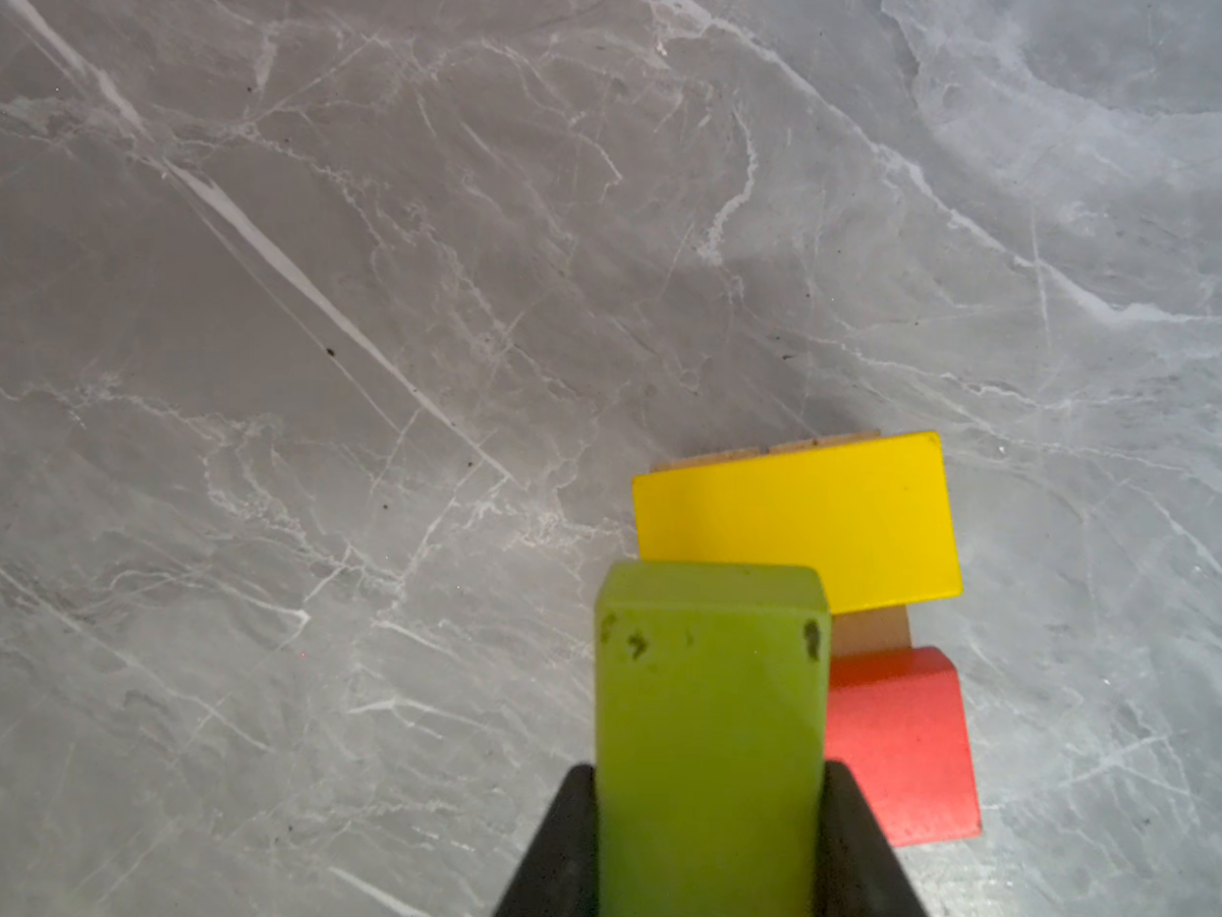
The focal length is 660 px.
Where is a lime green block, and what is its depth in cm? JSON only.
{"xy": [708, 638], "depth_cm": 8.3}
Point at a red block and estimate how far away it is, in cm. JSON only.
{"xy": [899, 723], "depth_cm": 12.3}
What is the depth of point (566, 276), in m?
0.192
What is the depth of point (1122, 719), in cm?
18.1
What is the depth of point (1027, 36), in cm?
18.9
